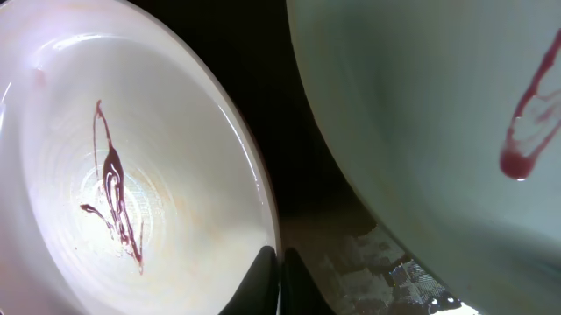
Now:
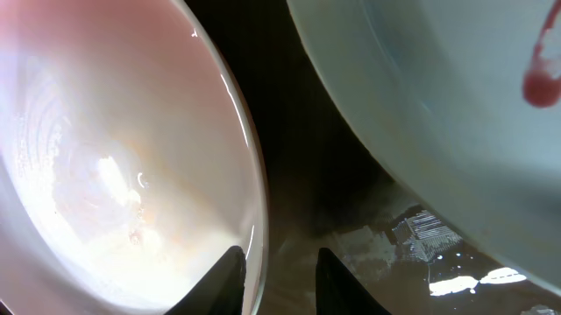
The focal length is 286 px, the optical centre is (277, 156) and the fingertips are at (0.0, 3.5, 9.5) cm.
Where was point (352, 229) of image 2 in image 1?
[353, 271]
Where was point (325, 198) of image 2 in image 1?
[329, 241]
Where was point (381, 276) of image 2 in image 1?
[379, 314]
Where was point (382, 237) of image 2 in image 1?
[380, 279]
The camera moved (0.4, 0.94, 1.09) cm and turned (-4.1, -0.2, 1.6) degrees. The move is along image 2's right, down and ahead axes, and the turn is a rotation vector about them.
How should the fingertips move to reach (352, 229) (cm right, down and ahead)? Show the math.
Same point in image 1: (353, 271)
Lens distortion: small
Without the rotation = (353, 271) rotated by (4.1, 0.2, -1.6) degrees = (355, 246)
Disparity in y = 246 - 229 = 17 px
Pixels from centre = 246 - 156 = 90 px
Depth = (focal length * move down - pixels from centre * move ahead) / disparity = (286 * 0.94 - 90 * 1.09) / 17 = (268.84 - 98.1) / 17 = 170.74 / 17 = 10.0 cm
Right of the camera = (x - centre x) * depth / focal length = (352 - 277) * 10.0 / 286 = 2.6 cm
Down from the camera = (y - centre y) * depth / focal length = (229 - 156) * 10.0 / 286 = 2.6 cm
Offset = (right, down, depth) - fingertips = (2.6, 2.6, 10.0) - (0.0, 3.5, 9.5) = (2.6, -0.9, 0.5) cm
Between the fingers? maybe
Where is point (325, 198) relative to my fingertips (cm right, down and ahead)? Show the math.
Same point in image 1: (329, 241)
Lens distortion: small
Without the rotation = (329, 241) rotated by (4.1, 0.2, -1.6) degrees = (331, 218)
Disparity in y = 218 - 198 = 20 px
Pixels from centre = 218 - 156 = 62 px
Depth = (focal length * move down - pixels from centre * move ahead) / disparity = (286 * 0.94 - 62 * 1.09) / 20 = (268.84 - 67.58) / 20 = 201.26 / 20 = 10.1 cm
Right of the camera = (x - centre x) * depth / focal length = (325 - 277) * 10.1 / 286 = 1.7 cm
Down from the camera = (y - centre y) * depth / focal length = (198 - 156) * 10.1 / 286 = 1.5 cm
Offset = (right, down, depth) - fingertips = (1.7, 1.5, 10.1) - (0.0, 3.5, 9.5) = (1.7, -2.0, 0.6) cm
Between the fingers? maybe
